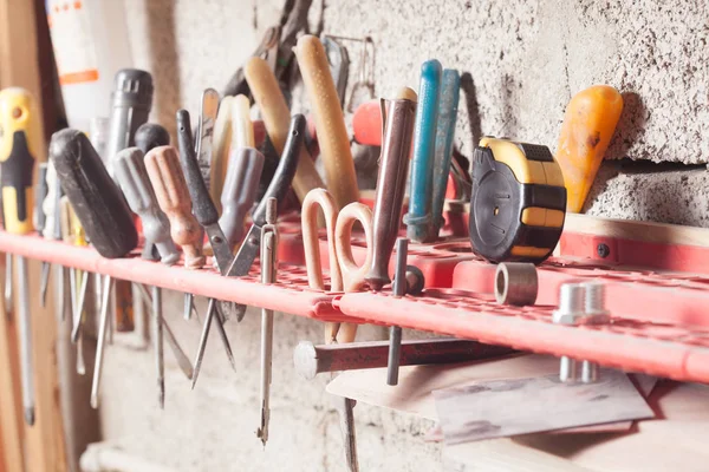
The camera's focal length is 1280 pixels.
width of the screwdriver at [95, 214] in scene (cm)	3.4
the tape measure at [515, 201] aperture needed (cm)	6.8
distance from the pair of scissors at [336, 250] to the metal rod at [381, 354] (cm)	6.8
